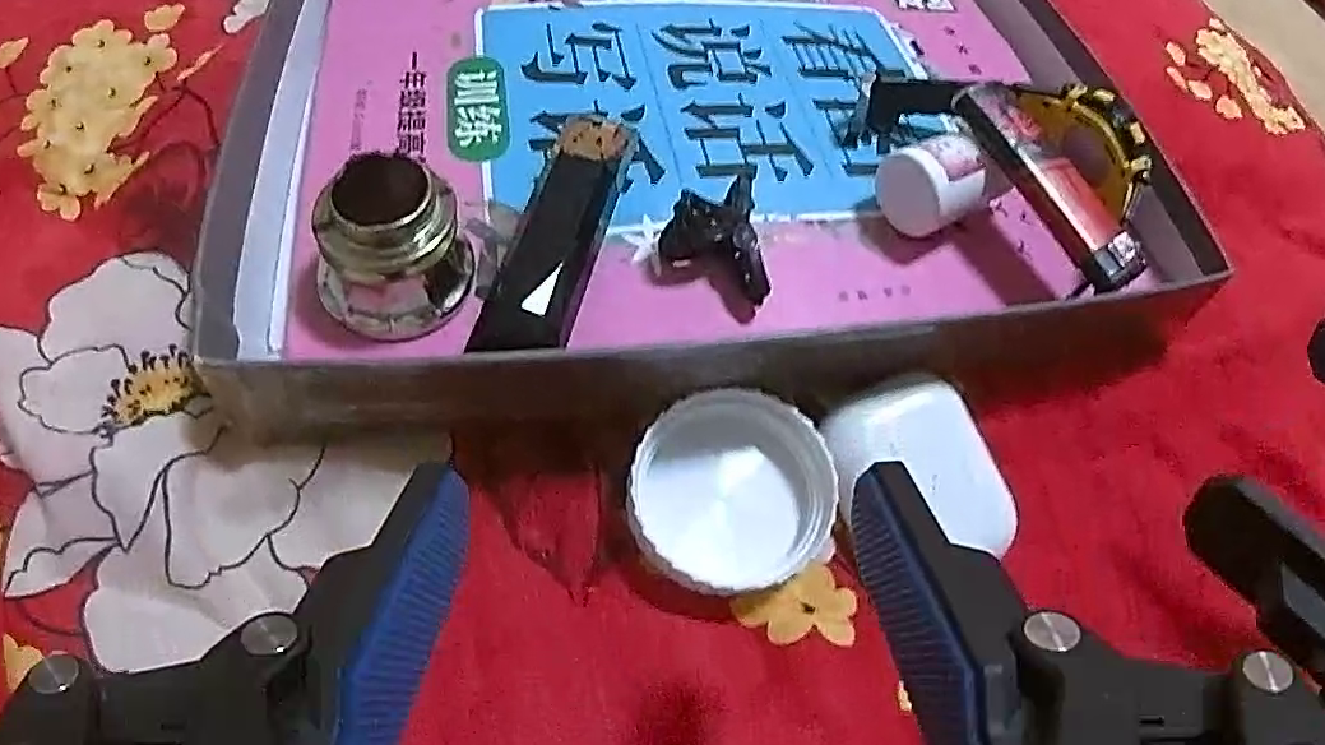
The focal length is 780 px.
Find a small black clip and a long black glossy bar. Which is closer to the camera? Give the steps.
Small black clip: at (714, 245), depth: about 21.2 cm
Long black glossy bar: at (549, 264), depth: about 18.9 cm
Depths: 18.9 < 21.2
Closer: long black glossy bar
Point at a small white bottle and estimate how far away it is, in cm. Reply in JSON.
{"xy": [925, 181], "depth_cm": 22.1}
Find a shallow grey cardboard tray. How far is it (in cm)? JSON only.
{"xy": [268, 149], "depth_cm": 21.2}
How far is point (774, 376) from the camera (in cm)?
19.2
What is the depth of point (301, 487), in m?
0.171
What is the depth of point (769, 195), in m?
0.241
